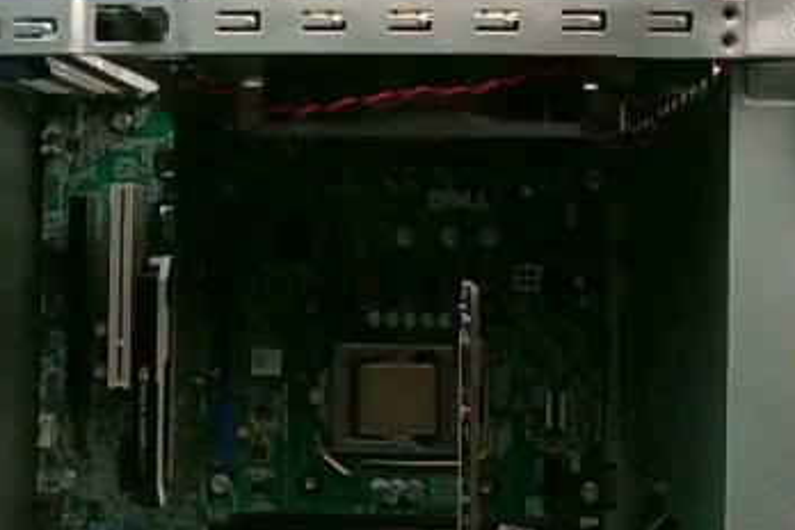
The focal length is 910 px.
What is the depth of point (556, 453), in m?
0.383
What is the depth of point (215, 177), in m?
0.369
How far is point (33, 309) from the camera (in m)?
0.389
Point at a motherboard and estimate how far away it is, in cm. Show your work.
Pixel: (250, 478)
Edges: (43, 383), (606, 402)
Apparent size = √((606 - 43)² + (402 - 383)²) = 563 px
True size ≈ 24.1 cm
Distance = focal length · true size / apparent size = 910 · 24.1 / 563 = 39.0 cm
